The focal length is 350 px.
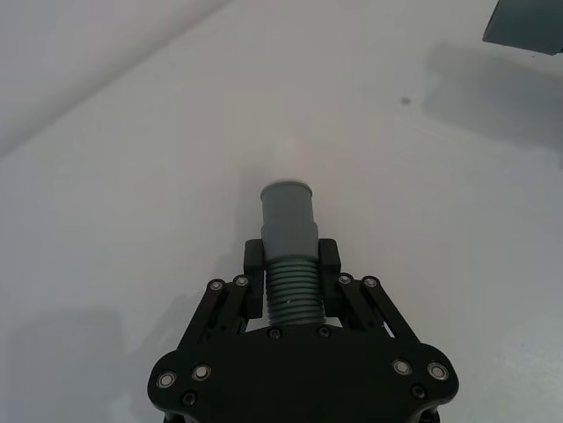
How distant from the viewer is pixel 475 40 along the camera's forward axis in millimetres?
246

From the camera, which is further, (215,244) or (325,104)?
(325,104)

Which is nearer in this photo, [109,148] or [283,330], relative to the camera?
[283,330]

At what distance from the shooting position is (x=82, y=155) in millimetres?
226

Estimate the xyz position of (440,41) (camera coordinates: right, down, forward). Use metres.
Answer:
(0.116, -0.124, 0.249)

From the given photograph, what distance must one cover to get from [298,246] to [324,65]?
0.16 m

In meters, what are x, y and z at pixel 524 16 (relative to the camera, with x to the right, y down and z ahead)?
(0.120, -0.096, 0.169)

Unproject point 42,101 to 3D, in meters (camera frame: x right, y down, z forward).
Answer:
(-0.169, -0.079, 0.244)

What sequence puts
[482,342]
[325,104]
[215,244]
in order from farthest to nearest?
1. [325,104]
2. [215,244]
3. [482,342]

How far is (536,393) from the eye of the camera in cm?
14.3

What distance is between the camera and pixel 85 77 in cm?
25.4

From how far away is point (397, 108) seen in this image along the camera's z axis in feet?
0.73

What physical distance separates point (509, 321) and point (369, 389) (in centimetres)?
10.8

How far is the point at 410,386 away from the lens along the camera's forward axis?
0.288 feet

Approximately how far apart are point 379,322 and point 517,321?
0.08 meters

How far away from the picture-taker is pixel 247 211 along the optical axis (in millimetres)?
200

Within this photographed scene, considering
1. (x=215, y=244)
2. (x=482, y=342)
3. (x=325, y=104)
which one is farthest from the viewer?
(x=325, y=104)

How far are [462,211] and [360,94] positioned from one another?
3.99 inches

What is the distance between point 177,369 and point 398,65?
0.774 ft

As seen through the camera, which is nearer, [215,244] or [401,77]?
[215,244]

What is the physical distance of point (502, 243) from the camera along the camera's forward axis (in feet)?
0.57

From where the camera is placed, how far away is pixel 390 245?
7.02 inches

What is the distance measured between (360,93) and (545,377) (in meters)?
0.18
